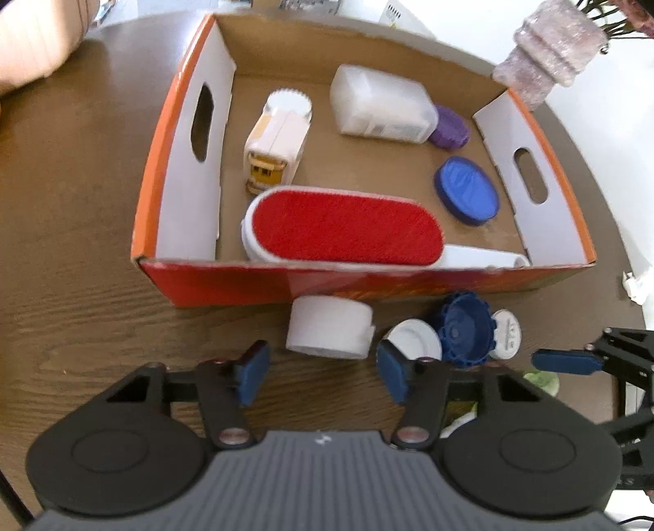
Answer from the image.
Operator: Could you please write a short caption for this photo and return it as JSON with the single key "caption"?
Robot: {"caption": "A gripper faces an open cardboard box of household items on a brown table, with loose lids in front."}
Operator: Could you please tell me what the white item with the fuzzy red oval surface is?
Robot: It looks like a lint brush with a white handle.
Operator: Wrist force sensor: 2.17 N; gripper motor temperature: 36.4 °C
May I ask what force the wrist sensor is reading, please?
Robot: It reads 2.17 N.
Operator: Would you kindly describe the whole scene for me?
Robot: An open cardboard box with orange edges sits on a brown wood-grain table, holding a bottle, a clear container, a red-padded brush and a couple of lids. Several more caps and lids lie on the table in front of it. Black and grey gripper parts with blue tips fill the bottom of the view.
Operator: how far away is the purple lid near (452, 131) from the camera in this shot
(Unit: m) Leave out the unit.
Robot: 0.259
